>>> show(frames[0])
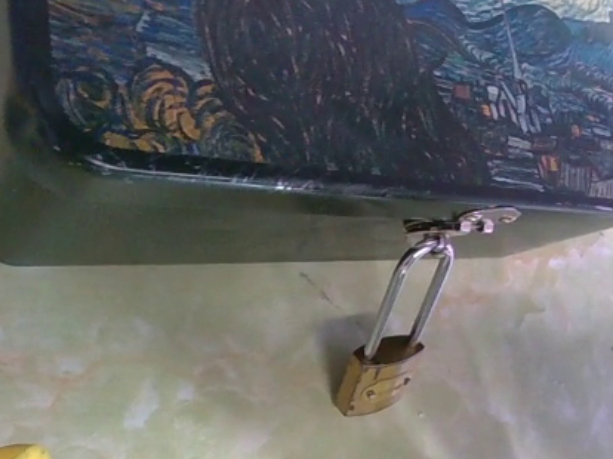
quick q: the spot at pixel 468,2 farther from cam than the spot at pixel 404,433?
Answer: No
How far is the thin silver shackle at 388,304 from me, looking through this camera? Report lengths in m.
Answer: Approximately 0.191 meters
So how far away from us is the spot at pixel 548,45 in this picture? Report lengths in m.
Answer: Approximately 0.195 meters
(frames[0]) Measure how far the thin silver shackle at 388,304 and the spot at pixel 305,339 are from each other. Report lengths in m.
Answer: Approximately 0.039 meters
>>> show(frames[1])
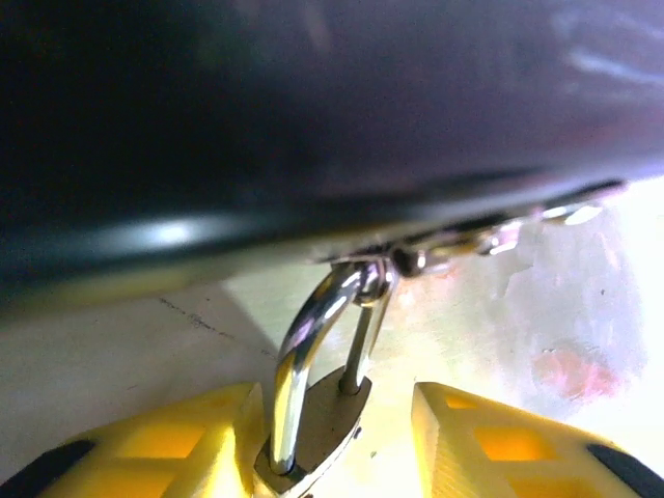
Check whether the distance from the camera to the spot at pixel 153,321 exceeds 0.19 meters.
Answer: No
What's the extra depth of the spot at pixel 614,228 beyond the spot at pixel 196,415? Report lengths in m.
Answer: Approximately 0.159 meters
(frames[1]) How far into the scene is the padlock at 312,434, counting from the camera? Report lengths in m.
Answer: Approximately 0.078 meters
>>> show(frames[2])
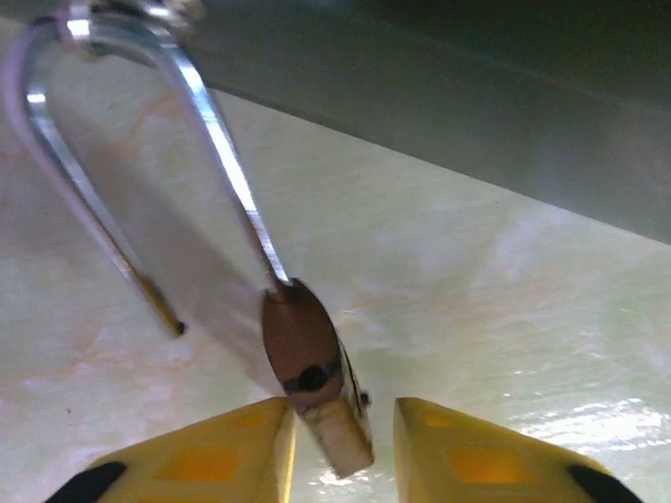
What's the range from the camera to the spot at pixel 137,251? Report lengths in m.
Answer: Approximately 0.114 meters
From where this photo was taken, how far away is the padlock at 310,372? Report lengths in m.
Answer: Approximately 0.089 meters
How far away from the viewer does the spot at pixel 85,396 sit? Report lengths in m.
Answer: Approximately 0.118 meters
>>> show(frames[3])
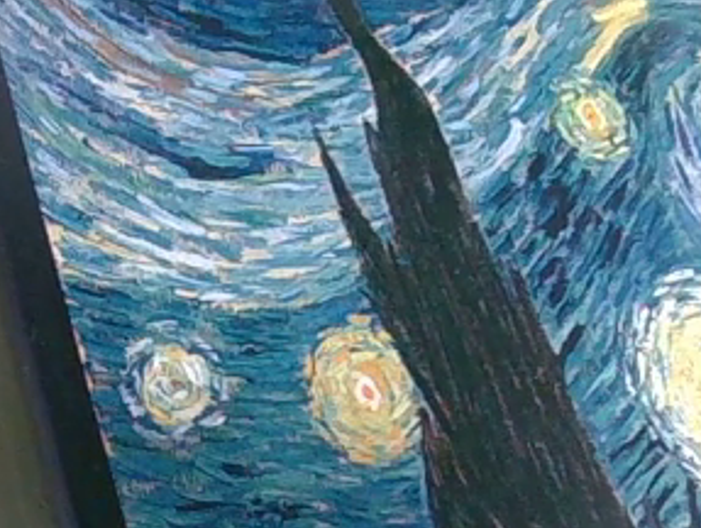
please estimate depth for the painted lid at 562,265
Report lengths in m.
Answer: Approximately 0.121 meters
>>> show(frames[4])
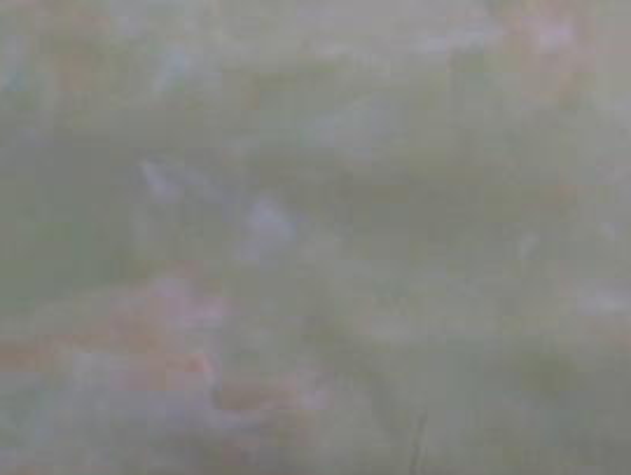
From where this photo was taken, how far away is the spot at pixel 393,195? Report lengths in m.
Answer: Approximately 0.205 meters
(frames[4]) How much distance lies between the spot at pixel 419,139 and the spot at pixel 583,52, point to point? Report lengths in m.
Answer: Approximately 0.050 meters
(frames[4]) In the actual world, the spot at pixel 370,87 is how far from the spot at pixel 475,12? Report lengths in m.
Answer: Approximately 0.038 meters
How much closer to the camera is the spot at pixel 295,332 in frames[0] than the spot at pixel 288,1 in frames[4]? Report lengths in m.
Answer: 0.044 meters
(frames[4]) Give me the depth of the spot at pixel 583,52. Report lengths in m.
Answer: Approximately 0.224 meters
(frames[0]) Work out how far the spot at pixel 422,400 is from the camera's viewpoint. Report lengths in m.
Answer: Approximately 0.238 meters
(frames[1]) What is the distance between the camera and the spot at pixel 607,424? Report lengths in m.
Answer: Approximately 0.201 meters
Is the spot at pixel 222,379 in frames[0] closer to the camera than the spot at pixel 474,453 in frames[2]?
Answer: No
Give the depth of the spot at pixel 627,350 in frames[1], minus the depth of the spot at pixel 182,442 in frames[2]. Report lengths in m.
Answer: 0.153 meters
